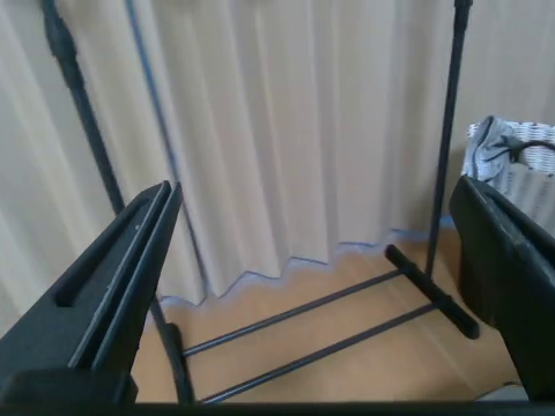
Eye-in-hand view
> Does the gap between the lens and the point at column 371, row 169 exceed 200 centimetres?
nope
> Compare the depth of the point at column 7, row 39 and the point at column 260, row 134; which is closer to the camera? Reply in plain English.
Between the point at column 7, row 39 and the point at column 260, row 134, the one more in the foreground is the point at column 7, row 39.
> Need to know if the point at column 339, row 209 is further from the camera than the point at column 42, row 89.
yep
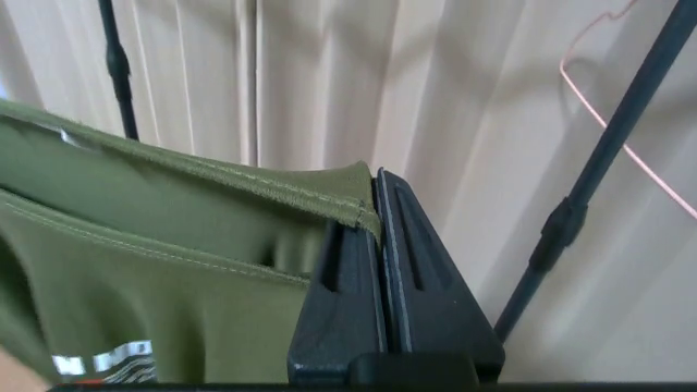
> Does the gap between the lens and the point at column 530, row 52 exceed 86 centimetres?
nope
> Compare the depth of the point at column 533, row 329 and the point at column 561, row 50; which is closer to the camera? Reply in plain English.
Between the point at column 533, row 329 and the point at column 561, row 50, the one more in the foreground is the point at column 561, row 50.
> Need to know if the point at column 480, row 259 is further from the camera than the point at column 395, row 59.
yep
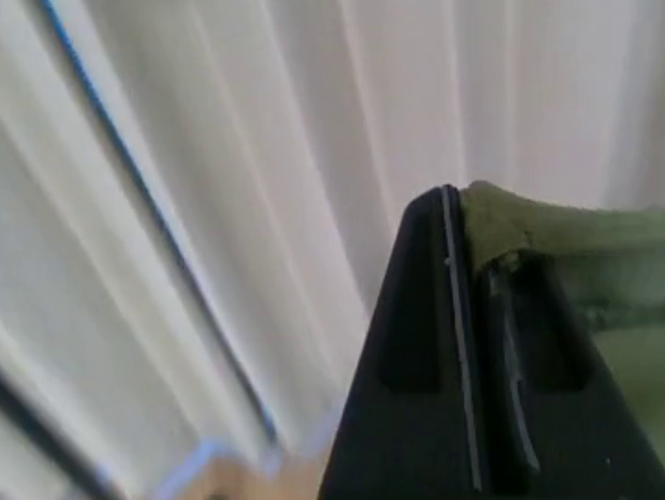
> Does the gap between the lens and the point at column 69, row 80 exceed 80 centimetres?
nope
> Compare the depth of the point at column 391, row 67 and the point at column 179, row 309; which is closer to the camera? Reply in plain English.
Between the point at column 391, row 67 and the point at column 179, row 309, the one more in the foreground is the point at column 391, row 67.
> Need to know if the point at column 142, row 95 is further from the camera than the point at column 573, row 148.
nope
